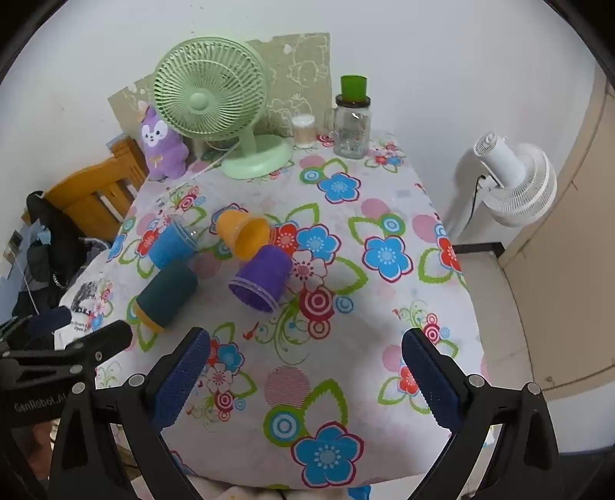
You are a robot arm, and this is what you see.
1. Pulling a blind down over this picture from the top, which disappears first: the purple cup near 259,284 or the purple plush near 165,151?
the purple plush
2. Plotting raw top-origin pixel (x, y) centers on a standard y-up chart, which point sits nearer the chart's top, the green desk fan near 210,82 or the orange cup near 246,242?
the orange cup
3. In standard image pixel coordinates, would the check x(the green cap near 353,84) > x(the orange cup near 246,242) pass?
yes
